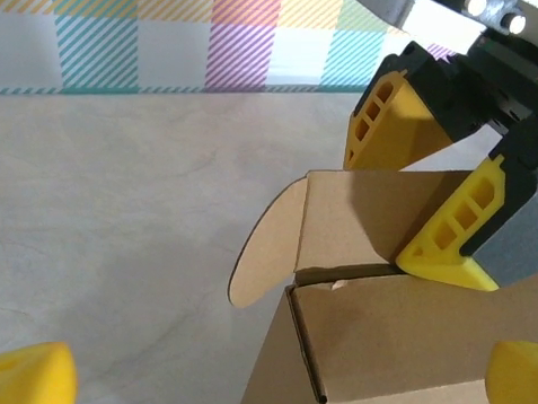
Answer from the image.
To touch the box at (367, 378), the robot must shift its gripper 3 cm right, 6 cm down and 5 cm forward.
